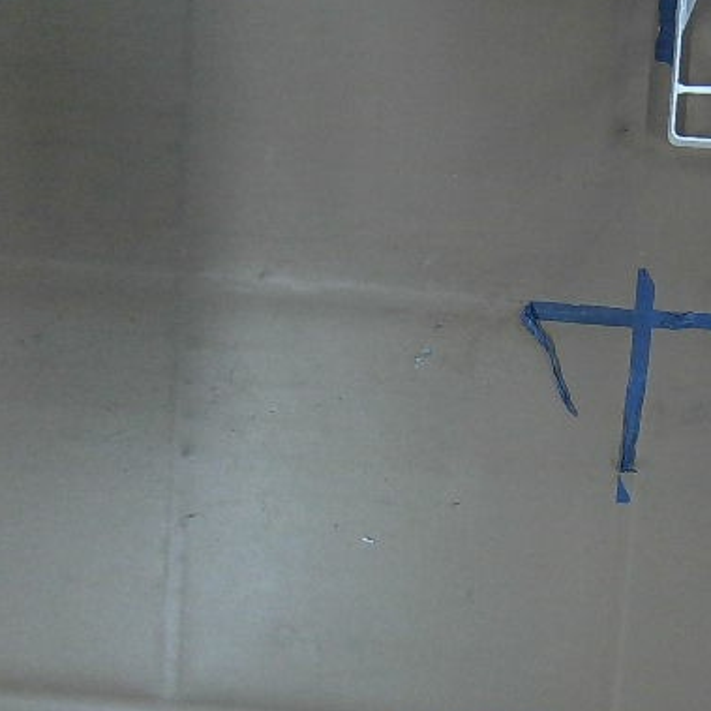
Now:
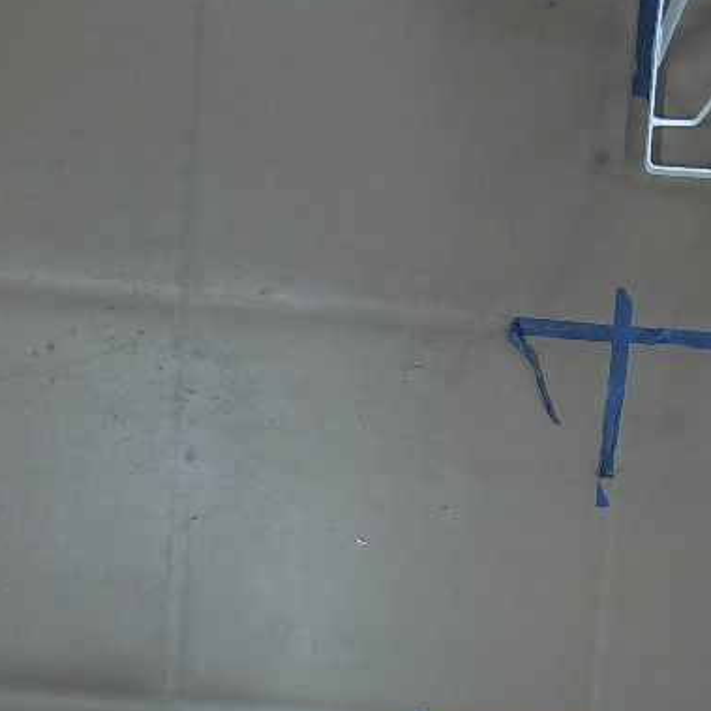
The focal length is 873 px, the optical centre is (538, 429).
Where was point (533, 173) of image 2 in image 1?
[548, 146]
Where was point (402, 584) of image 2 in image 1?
[411, 584]
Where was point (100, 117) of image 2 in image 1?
[86, 89]
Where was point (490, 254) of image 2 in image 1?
[502, 233]
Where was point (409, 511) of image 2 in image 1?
[418, 507]
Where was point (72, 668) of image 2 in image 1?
[67, 672]
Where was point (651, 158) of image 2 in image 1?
[676, 128]
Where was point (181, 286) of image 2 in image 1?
[174, 269]
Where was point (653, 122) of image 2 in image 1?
[678, 90]
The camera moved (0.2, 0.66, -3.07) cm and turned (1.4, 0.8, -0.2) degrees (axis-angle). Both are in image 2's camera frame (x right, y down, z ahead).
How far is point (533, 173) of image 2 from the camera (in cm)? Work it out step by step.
Match in image 1: (548, 146)
Lens distortion: small
Without the rotation = (548, 146) rotated by (-1.4, -0.8, 0.2) degrees = (537, 169)
Disparity in x = 537 − 533 = 4 px, too small to triangulate
Depth ≈ 50.0 cm
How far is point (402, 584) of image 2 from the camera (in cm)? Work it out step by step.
Match in image 1: (411, 584)
Lens distortion: small
Without the rotation = (411, 584) rotated by (-1.4, -0.8, 0.2) degrees = (397, 606)
Disparity in y = 606 − 584 = 22 px
Pixels from centre = 606 − 429 = 177 px
Depth = (focal length × move down − pixels from centre × move ahead) ÷ disparity = (873 × 0.66 − 177 × (-3.07)) ÷ 22 = (576.18 − (-543.39)) ÷ 22 = 1119.57 ÷ 22 = 50.9 cm
